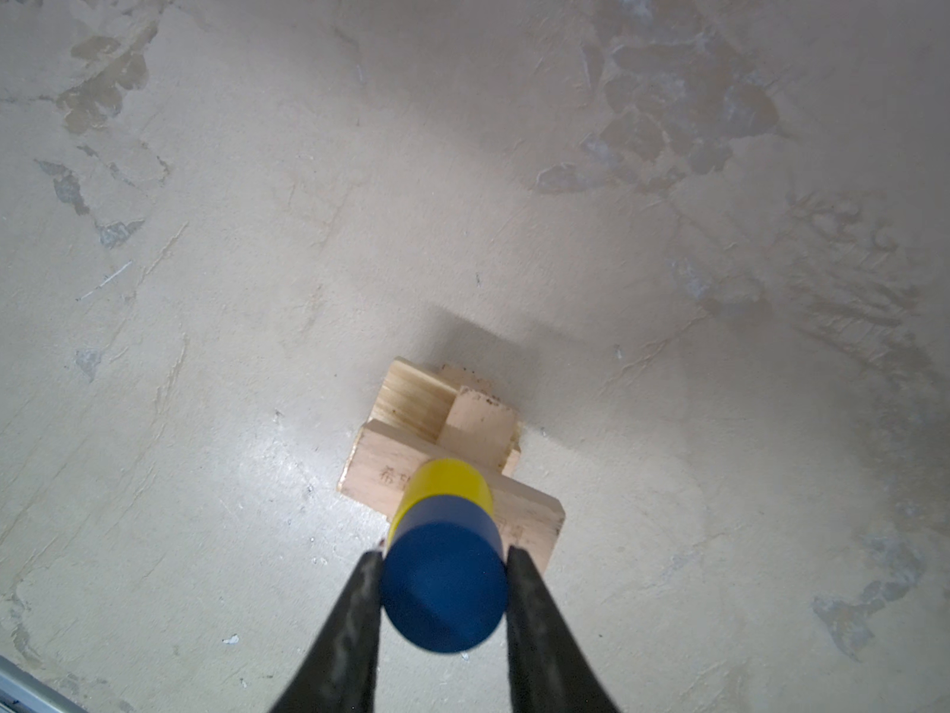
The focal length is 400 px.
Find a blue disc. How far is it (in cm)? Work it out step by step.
Pixel: (444, 592)
Edges: (443, 521), (443, 652)
Apparent span = 652 - 521 = 131 px
Physical span ≈ 2.8 cm
Distance = focal length * physical span / apparent span = 400 * 2.8 / 131 = 8.5 cm
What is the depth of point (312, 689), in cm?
5.9
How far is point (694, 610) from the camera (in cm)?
20.2
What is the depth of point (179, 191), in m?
0.221
